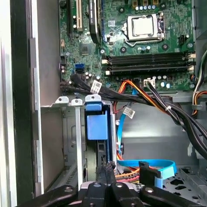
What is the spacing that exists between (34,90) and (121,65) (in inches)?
7.34

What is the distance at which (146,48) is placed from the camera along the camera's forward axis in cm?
31.7

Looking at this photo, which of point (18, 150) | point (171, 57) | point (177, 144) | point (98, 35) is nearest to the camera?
point (18, 150)

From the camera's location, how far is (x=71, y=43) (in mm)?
329

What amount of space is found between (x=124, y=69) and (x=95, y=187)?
0.240 metres

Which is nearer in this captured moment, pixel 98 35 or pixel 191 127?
pixel 191 127

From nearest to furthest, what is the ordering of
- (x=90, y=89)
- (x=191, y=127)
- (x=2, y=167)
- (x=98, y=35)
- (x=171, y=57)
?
(x=191, y=127) < (x=90, y=89) < (x=98, y=35) < (x=171, y=57) < (x=2, y=167)

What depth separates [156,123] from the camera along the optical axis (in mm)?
338

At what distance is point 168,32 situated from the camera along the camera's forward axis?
321 millimetres

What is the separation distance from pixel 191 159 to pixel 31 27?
0.341 meters

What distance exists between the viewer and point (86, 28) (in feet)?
1.082

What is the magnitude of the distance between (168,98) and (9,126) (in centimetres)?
32.8

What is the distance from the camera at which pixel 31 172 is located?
0.564 feet

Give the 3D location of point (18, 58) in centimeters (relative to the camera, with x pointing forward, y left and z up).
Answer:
(17.4, 8.8, 4.7)

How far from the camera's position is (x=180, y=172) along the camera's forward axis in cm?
31.6

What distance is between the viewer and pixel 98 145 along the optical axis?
0.190 metres

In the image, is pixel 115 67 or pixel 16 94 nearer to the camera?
pixel 16 94

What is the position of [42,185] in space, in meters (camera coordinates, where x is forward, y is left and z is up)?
(0.179, 0.065, -0.087)

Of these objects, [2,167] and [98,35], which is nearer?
[98,35]

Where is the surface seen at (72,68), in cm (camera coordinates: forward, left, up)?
(32.9, 6.0, 6.7)

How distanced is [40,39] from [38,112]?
0.127 meters

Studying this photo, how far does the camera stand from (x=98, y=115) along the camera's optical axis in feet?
0.616

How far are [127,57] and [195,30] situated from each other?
0.136 m
